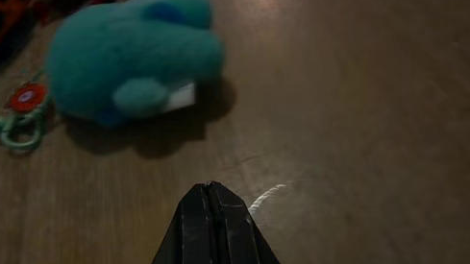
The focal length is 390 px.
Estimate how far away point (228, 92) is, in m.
0.192
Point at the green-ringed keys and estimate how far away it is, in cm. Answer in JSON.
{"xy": [21, 116], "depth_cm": 22.9}
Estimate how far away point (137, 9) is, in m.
0.188
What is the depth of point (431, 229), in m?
0.124
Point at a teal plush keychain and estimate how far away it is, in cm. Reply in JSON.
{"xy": [131, 60], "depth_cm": 17.8}
